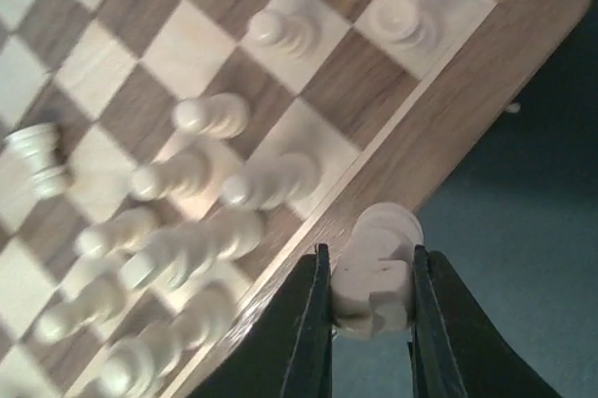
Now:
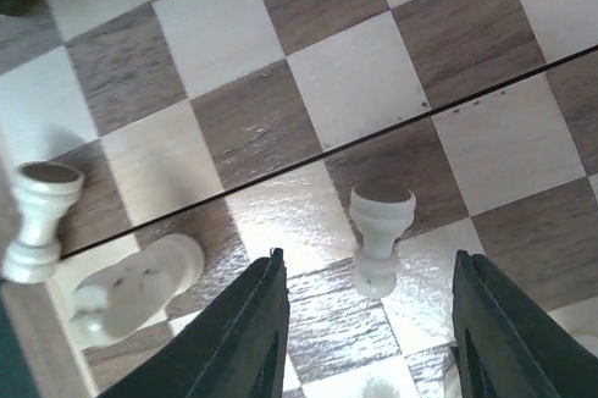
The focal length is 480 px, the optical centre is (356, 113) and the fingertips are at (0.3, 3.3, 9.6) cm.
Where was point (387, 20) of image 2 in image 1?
[11, 40]
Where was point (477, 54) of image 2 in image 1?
[60, 29]
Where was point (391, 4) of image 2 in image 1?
[10, 29]
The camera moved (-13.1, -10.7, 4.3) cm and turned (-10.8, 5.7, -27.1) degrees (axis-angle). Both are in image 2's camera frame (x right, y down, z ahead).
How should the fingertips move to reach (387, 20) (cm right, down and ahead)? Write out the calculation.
In image 1: (11, 40)
Lens distortion: small
With the camera's turn undone = (11, 40) rotated by (10.8, -5.7, 27.1) degrees = (9, -255)
Shift in x = 9 − 387 = -378 px
Pixels from centre = 9 − 356 = -347 px
Depth = (focal length × move right − pixels from centre × move ahead) / shift = (480 × (-13.1) − (-347) × 4.3) / (-378) = (-6288 − (-1492.1)) / (-378) = -4795.9 / (-378) = 12.7 cm
Right of the camera = (x − centre x) × depth / focal length = (387 − 356) × 12.7 / 480 = 0.8 cm
Down from the camera = (y − centre y) × depth / focal length = (20 − 113) × 12.7 / 480 = -2.5 cm
Offset = (right, down, depth) − fingertips = (0.8, -2.5, 12.7) − (0.3, 3.3, 9.6) = (0.5, -5.8, 3.1) cm
Would the fingertips close on that exact spot? no
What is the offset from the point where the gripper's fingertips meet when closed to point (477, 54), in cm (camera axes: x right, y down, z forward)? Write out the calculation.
In image 1: (60, 29)
Lens distortion: small
With the camera's turn undone = (60, 29) rotated by (10.8, -5.7, 27.1) degrees = (69, -236)
Shift in x = 69 − 477 = -408 px
Pixels from centre = 69 − 356 = -287 px
Depth = (focal length × move right − pixels from centre × move ahead) / shift = (480 × (-13.1) − (-287) × 4.3) / (-408) = (-6288 − (-1234.1)) / (-408) = -5053.9 / (-408) = 12.4 cm
Right of the camera = (x − centre x) × depth / focal length = (477 − 356) × 12.4 / 480 = 3.1 cm
Down from the camera = (y − centre y) × depth / focal length = (54 − 113) × 12.4 / 480 = -1.5 cm
Offset = (right, down, depth) − fingertips = (3.1, -1.5, 12.4) − (0.3, 3.3, 9.6) = (2.8, -4.8, 2.8) cm
Would the fingertips close on that exact spot? no
